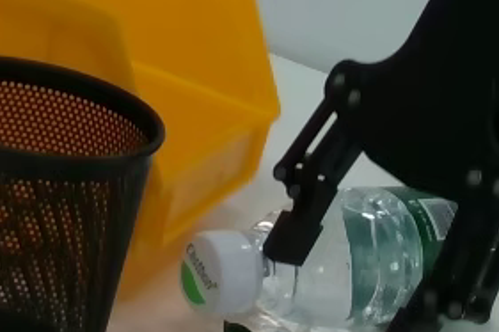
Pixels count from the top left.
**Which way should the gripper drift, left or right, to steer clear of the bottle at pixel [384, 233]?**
left

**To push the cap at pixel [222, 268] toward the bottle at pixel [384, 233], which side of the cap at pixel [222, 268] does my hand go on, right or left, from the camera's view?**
left

